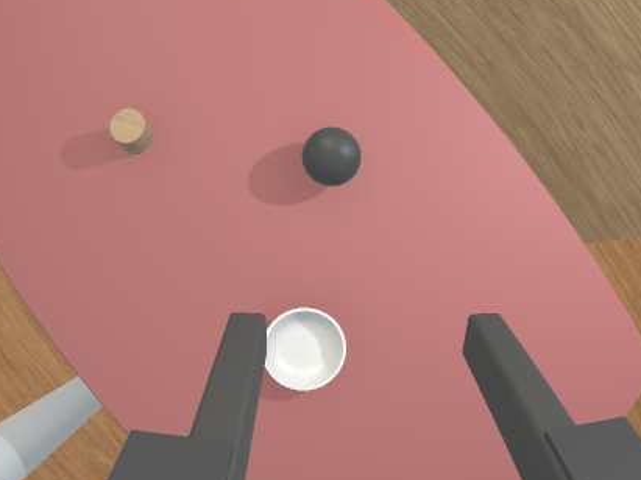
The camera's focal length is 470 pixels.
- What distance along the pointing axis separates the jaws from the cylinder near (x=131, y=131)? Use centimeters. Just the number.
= 28.6
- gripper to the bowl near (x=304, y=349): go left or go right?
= left
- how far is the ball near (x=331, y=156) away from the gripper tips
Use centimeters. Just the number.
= 29.0
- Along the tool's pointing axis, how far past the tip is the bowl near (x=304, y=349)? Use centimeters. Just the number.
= 26.4
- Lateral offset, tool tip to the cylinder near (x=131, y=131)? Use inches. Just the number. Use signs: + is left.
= 7.3
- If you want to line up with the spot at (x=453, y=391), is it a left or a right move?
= right
